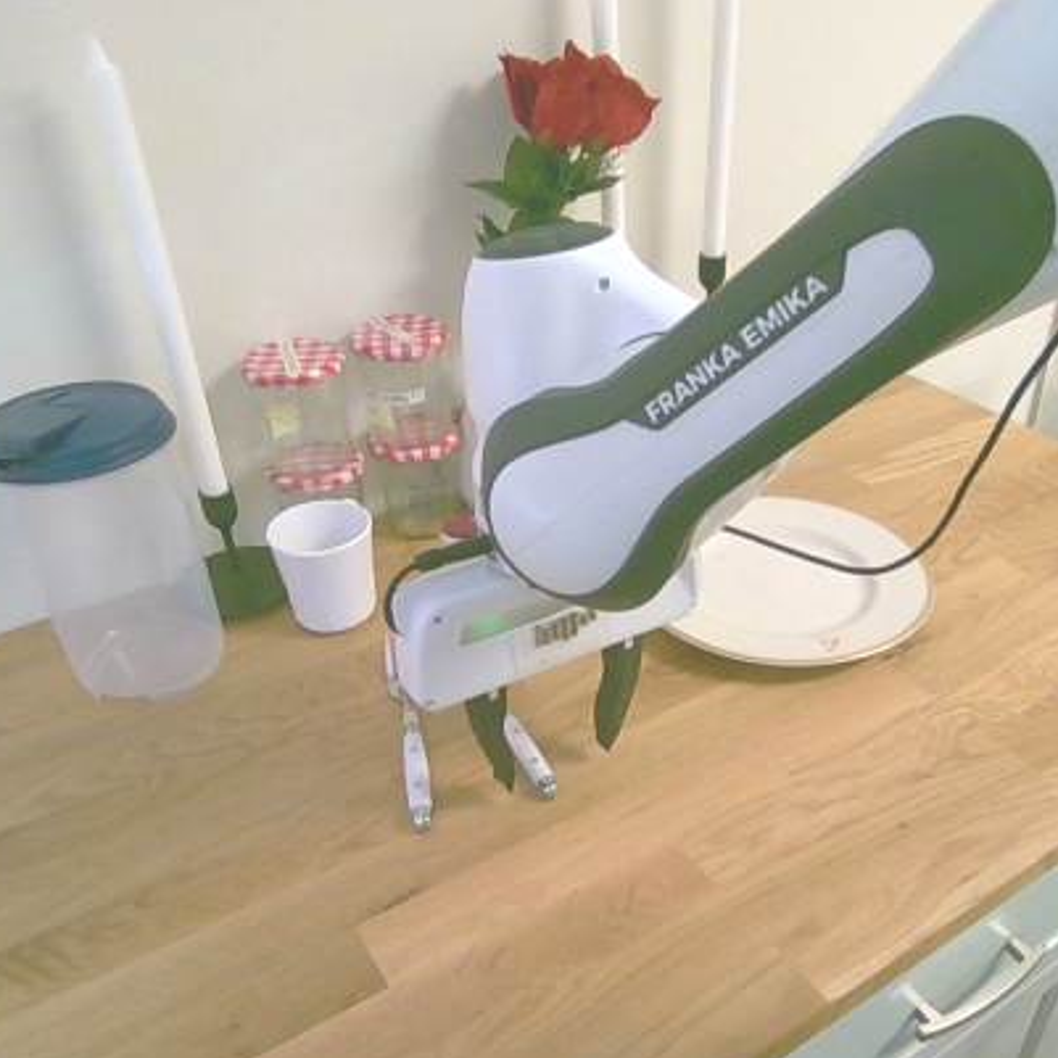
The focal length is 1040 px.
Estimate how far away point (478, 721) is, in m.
0.641
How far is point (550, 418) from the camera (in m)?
0.412
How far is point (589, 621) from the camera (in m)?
0.632
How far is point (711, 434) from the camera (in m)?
0.380
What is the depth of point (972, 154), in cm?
30.9
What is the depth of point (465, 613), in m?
0.578
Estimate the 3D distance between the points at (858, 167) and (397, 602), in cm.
33.0
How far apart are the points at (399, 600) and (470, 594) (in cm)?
3.9
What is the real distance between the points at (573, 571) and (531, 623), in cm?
18.5
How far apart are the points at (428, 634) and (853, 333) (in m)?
0.306
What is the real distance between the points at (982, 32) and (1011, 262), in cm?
7.6
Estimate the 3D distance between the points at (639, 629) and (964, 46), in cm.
38.7
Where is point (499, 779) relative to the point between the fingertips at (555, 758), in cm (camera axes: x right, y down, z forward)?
-3.4, 0.9, -3.5
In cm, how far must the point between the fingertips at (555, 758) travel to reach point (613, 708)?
5.4
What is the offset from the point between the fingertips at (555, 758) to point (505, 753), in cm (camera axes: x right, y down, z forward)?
-3.0, -0.9, -4.5
